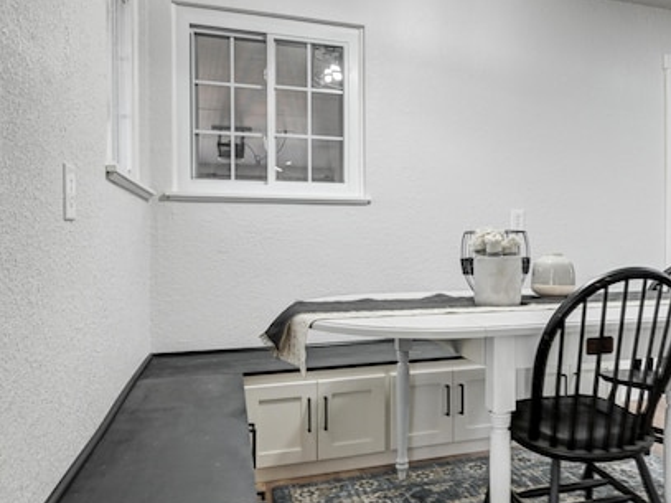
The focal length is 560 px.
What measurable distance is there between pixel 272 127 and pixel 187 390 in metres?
1.45

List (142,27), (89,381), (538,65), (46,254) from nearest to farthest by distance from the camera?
1. (46,254)
2. (89,381)
3. (142,27)
4. (538,65)

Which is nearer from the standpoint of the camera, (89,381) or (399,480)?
(89,381)

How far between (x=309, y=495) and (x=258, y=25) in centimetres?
227

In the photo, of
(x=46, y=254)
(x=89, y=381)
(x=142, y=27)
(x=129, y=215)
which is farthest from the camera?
(x=142, y=27)

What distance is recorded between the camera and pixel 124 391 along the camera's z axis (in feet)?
6.99

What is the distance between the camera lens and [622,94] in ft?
11.1

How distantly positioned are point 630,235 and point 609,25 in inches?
52.9

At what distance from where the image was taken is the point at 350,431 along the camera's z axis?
2459 millimetres

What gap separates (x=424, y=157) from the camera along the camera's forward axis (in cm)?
310

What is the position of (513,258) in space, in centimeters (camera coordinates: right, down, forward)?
(60, 2, 181)

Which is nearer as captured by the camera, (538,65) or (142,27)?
(142,27)

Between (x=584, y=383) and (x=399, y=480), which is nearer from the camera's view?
(x=399, y=480)

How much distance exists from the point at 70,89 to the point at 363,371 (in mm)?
1591

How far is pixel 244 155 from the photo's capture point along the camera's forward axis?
3.00m

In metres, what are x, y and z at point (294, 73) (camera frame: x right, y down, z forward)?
(-0.21, -0.95, 3.05)

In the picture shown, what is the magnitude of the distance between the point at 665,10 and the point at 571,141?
1.17m

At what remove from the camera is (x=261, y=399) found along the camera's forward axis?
7.84ft

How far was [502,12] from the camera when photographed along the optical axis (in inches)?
127

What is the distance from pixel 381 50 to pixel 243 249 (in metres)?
1.31

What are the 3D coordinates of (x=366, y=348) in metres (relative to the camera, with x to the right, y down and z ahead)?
(0.17, 0.50, 2.83)

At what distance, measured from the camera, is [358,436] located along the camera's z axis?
247 centimetres

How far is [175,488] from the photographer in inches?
51.2
